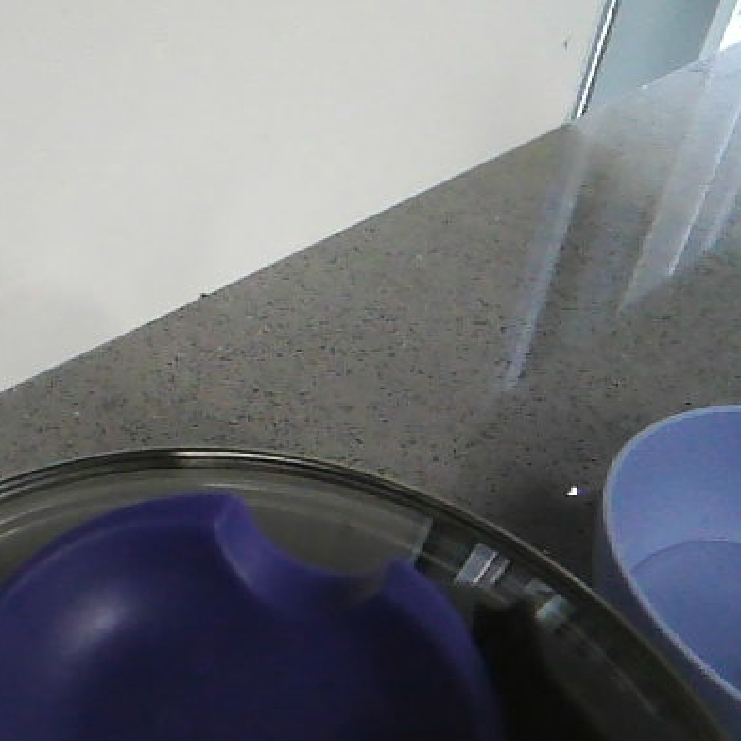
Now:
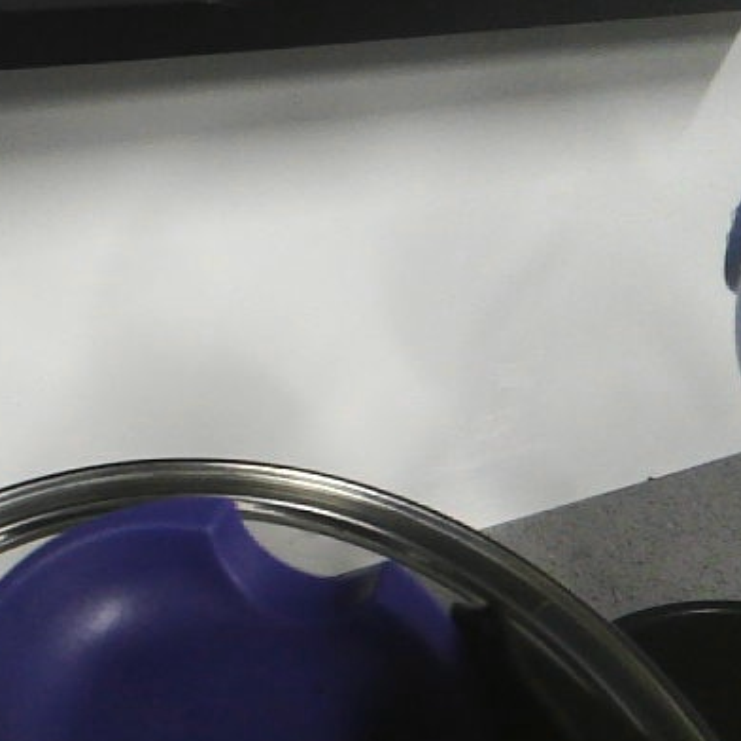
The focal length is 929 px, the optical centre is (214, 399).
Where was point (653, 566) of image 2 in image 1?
[197, 401]
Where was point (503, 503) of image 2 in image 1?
[17, 358]
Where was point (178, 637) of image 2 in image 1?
moved
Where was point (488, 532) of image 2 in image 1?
[1, 397]
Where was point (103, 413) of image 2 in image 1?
out of view
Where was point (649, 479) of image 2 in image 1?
[202, 296]
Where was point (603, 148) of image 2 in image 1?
out of view
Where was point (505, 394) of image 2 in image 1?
out of view
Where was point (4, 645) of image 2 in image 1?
on the gripper
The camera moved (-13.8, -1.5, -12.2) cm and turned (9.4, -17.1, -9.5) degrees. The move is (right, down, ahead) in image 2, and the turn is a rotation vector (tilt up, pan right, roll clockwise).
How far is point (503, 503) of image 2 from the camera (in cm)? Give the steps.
Same point in image 1: (17, 358)
Lens distortion: small
With the camera's turn undone = (17, 358) rotated by (-9.4, 17.1, 9.5) degrees = (293, 502)
Parallax in x = 293 - 503 = -210 px
Pixels from centre = 293 - 214 = 79 px
Depth = (focal length · move right - pixels from centre · move ahead) / parallax = (929 · (-13.8) - 79 · (-12.2)) / (-210) = (-12820.2 - (-963.8)) / (-210) = -11856.4 / (-210) = 56.5 cm
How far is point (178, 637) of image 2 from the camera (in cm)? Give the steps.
Same point in image 1: it moved, so can't triangulate
Depth ≈ 11.5 cm
